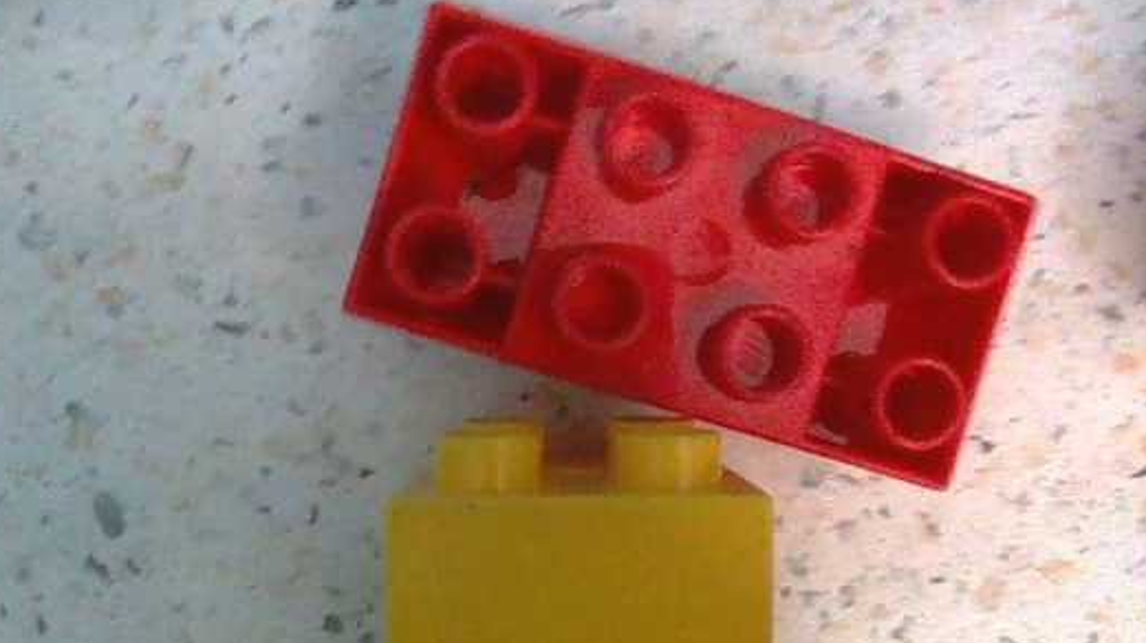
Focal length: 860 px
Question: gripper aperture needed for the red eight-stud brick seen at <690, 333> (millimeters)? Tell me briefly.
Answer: 31mm, roughly.

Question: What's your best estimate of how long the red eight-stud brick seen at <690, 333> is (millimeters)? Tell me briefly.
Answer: 63mm or so.

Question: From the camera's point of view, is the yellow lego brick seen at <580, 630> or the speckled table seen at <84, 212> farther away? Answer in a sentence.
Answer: The farther one is the speckled table.

